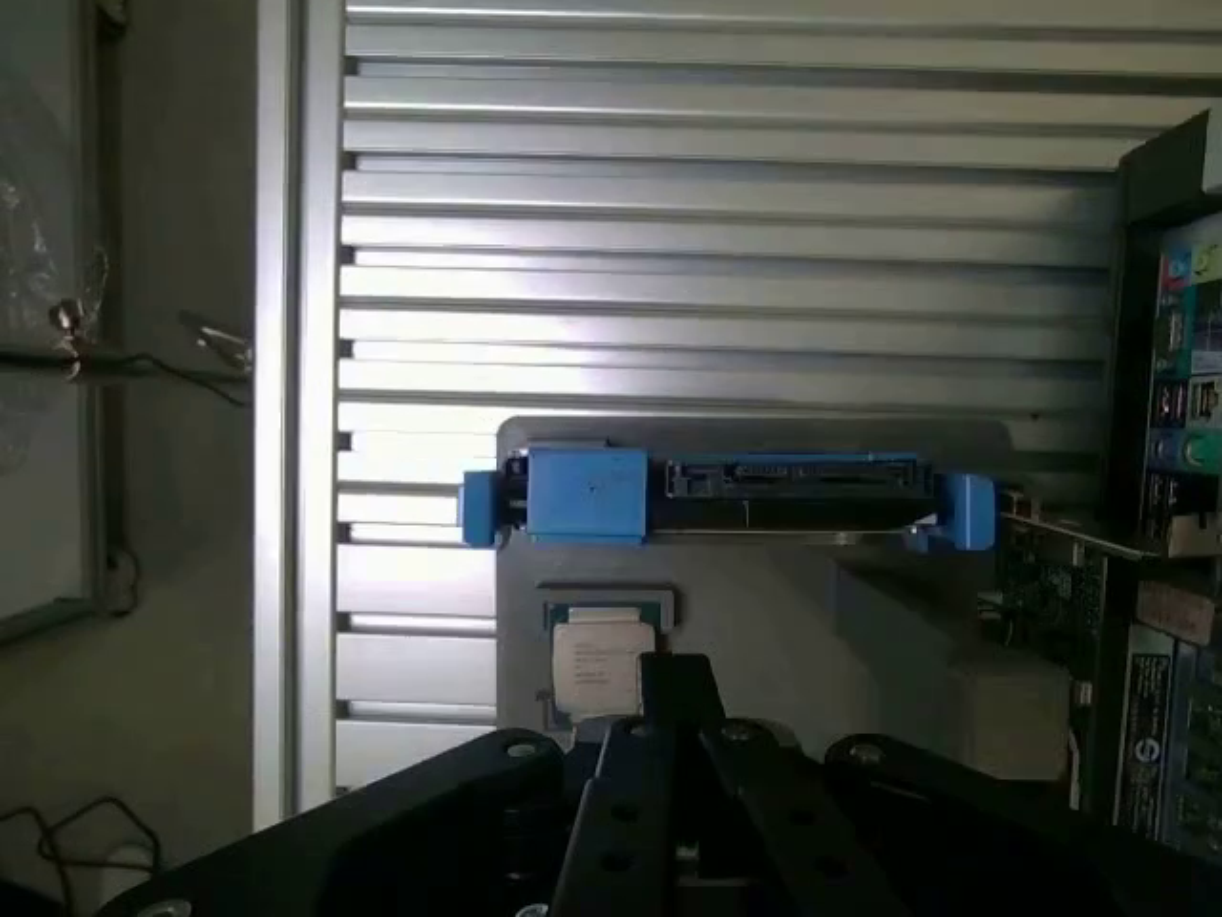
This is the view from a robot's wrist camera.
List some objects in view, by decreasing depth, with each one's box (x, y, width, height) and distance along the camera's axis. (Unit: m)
1. gray metal plate: [496, 418, 512, 337], 0.318 m
2. computer motherboard: [991, 520, 231, 344], 0.305 m

